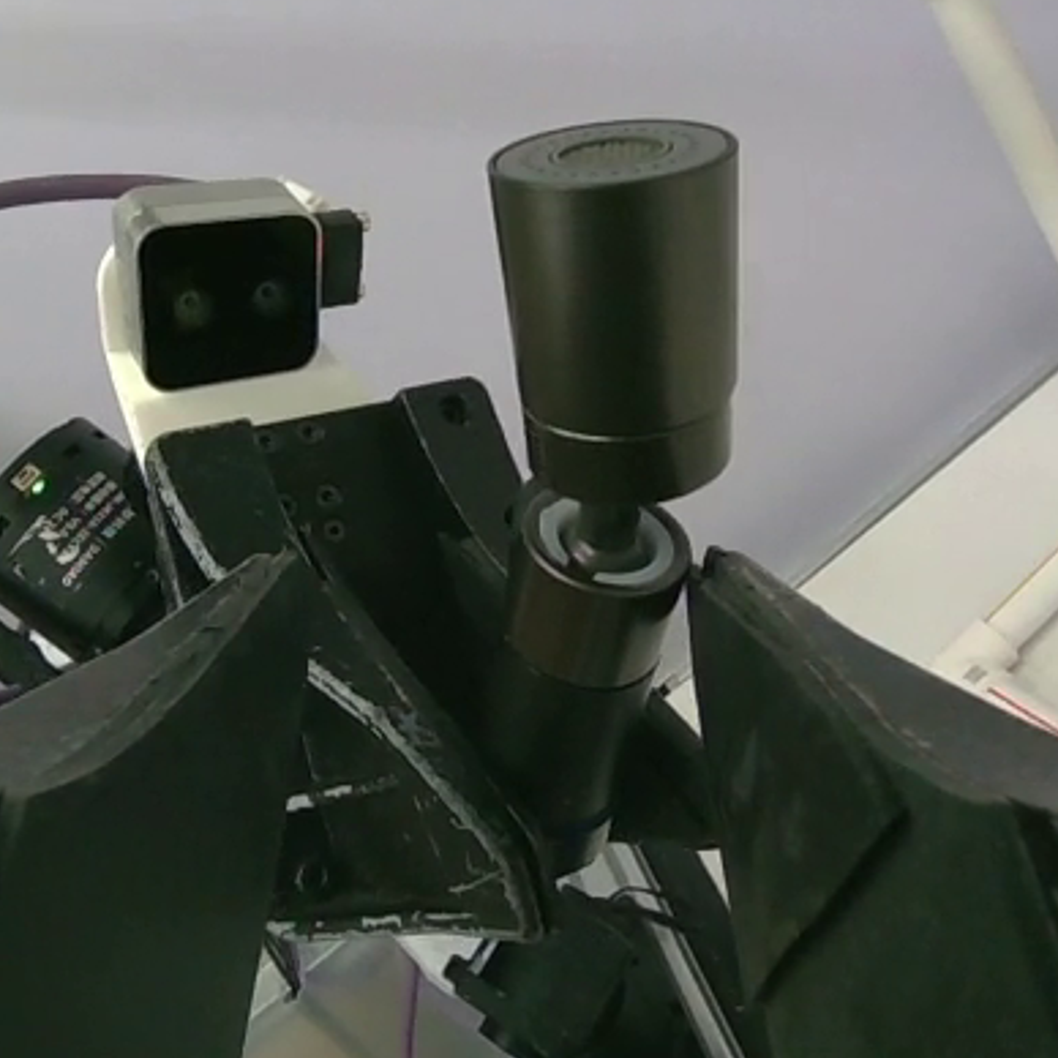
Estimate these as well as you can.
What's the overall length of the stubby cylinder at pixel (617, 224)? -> Best guess, 0.045 m.
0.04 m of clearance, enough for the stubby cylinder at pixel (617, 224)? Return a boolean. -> True
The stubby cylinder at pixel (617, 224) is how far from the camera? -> I'd estimate 0.112 m.
